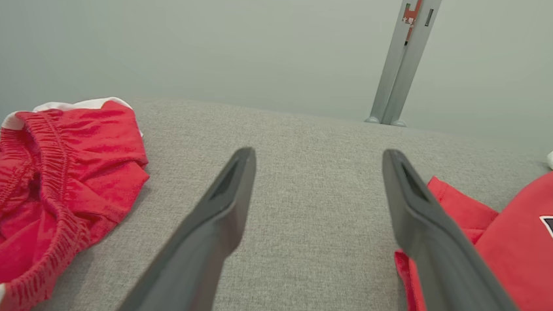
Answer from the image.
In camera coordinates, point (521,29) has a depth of 60.5 cm.
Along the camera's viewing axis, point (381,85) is 69.5 cm out.
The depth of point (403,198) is 8.0 cm.
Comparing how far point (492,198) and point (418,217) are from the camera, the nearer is point (418,217).
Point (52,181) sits 22.3 cm from the camera.
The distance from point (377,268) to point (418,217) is 17.0 cm.
